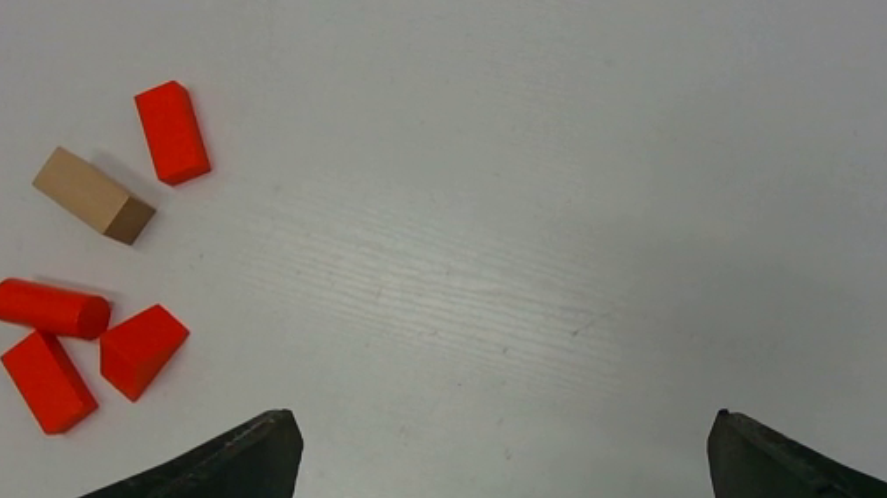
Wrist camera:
In a selfie-style mirrored version of this photo, is the tan block @ (97, 200) on the right side?
Yes
Which side should I shove the tan block @ (97, 200) from, right or left, so it slides out of the frame across the closer side edge?
Right
